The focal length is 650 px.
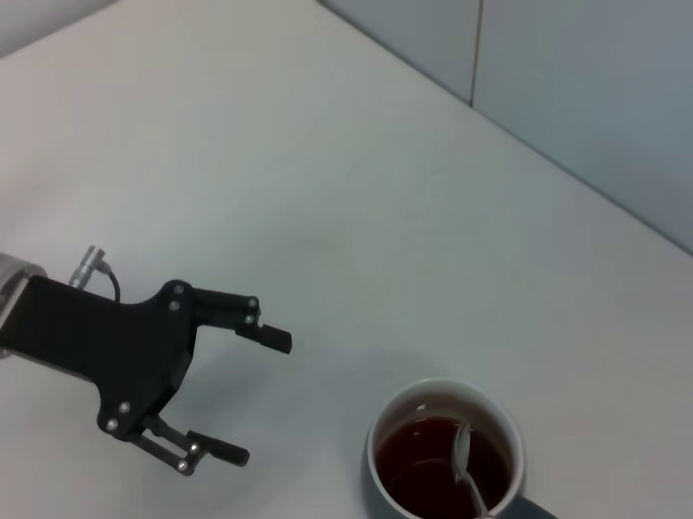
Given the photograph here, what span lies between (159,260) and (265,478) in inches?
8.08

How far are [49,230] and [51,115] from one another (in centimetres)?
15.0

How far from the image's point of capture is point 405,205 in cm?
55.1

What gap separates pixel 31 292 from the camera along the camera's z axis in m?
0.350

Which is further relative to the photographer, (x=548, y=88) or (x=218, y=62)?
(x=218, y=62)

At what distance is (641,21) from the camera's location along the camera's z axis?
404mm

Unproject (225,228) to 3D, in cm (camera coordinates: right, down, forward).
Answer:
(-10.7, -2.7, 54.9)

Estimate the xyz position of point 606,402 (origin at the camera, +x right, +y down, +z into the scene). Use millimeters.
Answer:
(168, 94, 440)

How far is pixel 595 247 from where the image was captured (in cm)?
51.3

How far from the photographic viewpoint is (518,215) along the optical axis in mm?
536

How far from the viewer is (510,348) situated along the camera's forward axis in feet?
1.532

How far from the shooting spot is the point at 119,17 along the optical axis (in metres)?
0.739

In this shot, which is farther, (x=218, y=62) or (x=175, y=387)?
(x=218, y=62)

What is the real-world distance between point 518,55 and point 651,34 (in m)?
0.124

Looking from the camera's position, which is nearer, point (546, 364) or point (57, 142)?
point (546, 364)

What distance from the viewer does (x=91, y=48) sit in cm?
70.9

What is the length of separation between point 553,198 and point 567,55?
0.120 meters
